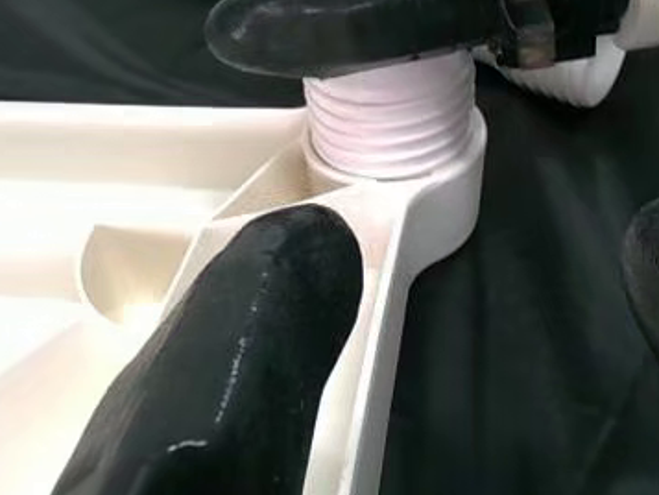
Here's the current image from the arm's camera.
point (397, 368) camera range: 21 centimetres
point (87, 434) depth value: 7 centimetres
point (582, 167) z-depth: 26 centimetres
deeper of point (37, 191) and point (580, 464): point (37, 191)
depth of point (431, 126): 20 centimetres
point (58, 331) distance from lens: 21 centimetres
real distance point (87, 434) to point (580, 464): 15 centimetres
